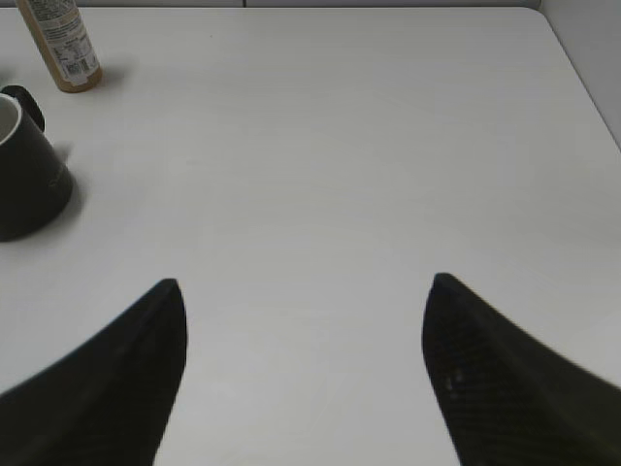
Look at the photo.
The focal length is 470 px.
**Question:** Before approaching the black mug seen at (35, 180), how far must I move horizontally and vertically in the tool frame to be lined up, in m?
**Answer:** Left by 0.208 metres, then down by 0.057 metres.

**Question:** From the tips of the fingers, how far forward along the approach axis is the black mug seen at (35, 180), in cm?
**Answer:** 25.9 centimetres.

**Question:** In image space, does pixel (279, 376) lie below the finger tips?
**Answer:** Yes.

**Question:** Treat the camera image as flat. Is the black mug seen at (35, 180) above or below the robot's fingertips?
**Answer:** Above.

